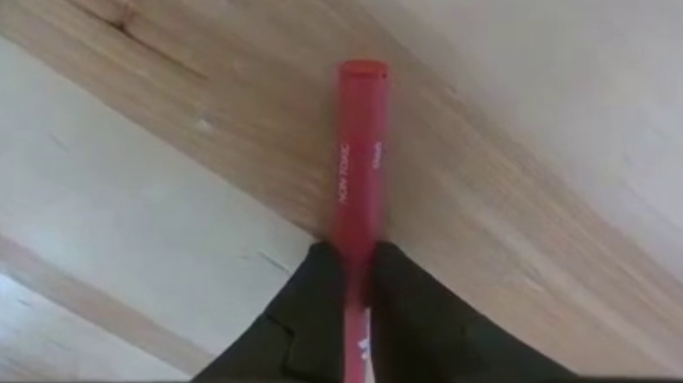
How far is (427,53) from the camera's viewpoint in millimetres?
97

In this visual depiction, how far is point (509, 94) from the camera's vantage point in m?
0.101

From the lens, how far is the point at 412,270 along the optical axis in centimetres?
9.3

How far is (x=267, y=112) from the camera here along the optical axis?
99 mm

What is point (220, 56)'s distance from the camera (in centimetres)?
9.4

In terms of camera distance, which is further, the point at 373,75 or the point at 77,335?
the point at 77,335

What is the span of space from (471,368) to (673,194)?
7.2 cm

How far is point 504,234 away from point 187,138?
0.064 m

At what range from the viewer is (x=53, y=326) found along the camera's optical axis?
115 mm

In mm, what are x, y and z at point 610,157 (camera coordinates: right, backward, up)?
(49, -108, 6)

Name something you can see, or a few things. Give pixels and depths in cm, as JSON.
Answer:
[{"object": "thin red pen", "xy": [358, 183], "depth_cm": 10.2}]

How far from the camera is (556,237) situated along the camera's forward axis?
4.54 inches

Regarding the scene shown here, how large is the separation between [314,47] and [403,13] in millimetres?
16

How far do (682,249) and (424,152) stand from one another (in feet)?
0.190

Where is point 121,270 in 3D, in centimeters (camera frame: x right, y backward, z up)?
(-4.4, -11.1, -1.6)

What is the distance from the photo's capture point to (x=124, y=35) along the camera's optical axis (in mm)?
91

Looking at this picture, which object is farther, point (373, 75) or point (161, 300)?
point (161, 300)
